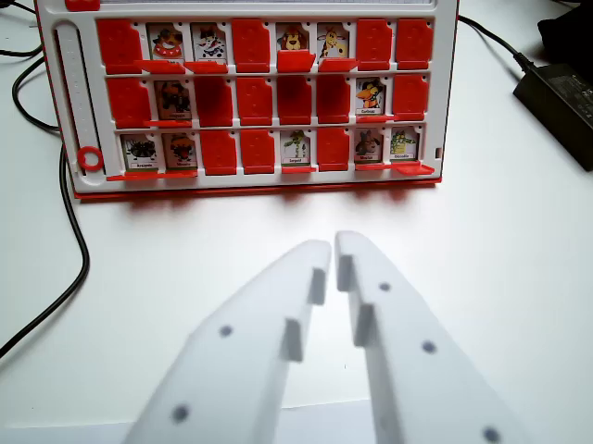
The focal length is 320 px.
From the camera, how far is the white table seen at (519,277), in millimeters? That's 248 millimeters.
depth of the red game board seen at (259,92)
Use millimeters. The red game board seen at (259,92) sits about 250 millimeters away.
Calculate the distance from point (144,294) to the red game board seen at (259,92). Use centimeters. About 17.3 centimeters.
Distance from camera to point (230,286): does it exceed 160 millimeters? Yes
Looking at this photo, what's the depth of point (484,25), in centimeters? Point (484,25) sits about 44.2 centimeters away.
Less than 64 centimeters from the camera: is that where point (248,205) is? Yes
